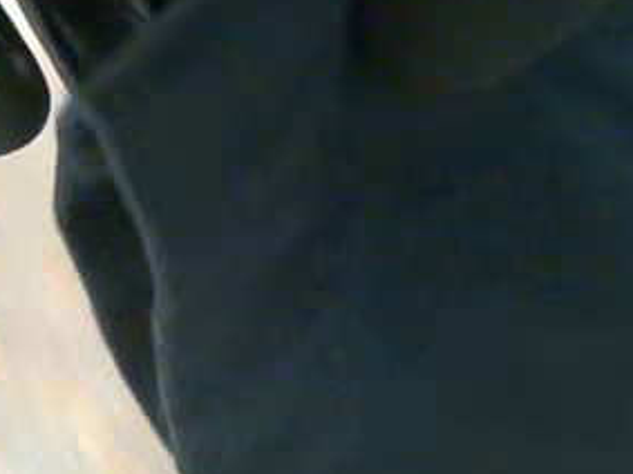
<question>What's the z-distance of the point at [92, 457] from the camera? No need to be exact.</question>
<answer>58 cm</answer>
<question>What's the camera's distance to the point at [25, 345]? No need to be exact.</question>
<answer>59 cm</answer>
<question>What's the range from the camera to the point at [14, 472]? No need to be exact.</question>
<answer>58 cm</answer>
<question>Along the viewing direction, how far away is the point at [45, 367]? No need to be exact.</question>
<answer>59 cm</answer>
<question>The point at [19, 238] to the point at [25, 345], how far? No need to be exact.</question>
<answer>7 cm</answer>
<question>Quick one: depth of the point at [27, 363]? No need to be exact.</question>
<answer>59 cm</answer>
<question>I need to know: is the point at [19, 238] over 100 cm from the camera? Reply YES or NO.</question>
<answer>NO</answer>
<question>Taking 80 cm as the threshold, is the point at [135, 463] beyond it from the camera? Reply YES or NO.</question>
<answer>NO</answer>
